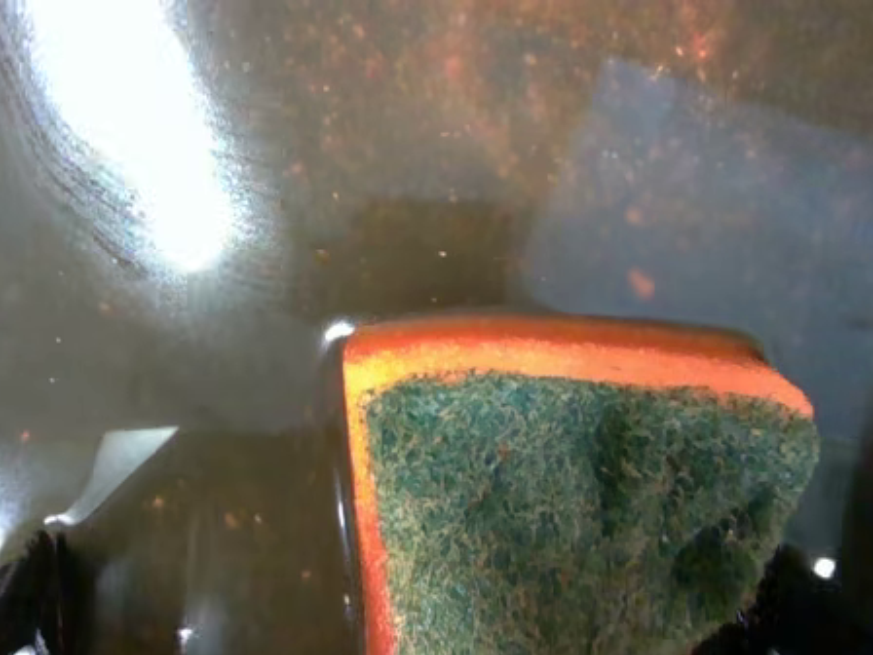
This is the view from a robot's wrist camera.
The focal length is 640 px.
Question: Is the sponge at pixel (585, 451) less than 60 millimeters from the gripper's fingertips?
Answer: Yes

